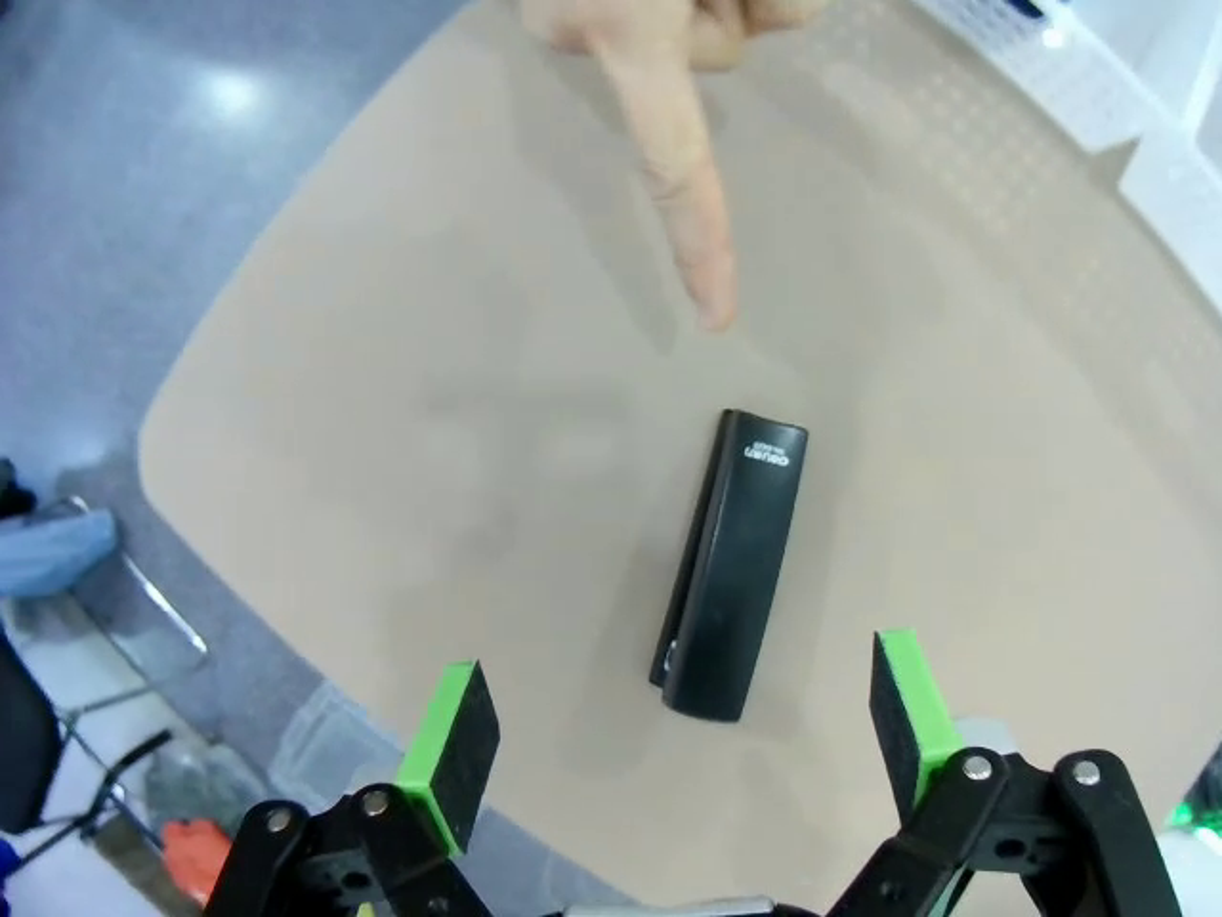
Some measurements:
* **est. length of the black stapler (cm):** 10.9
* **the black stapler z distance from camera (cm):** 23.7
